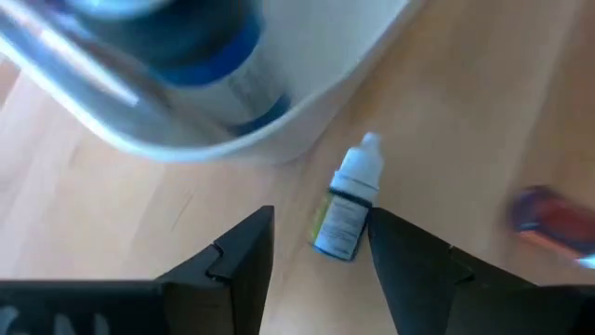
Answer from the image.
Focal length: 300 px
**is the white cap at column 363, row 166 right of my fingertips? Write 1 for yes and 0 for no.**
1

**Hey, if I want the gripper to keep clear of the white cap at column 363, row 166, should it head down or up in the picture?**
down

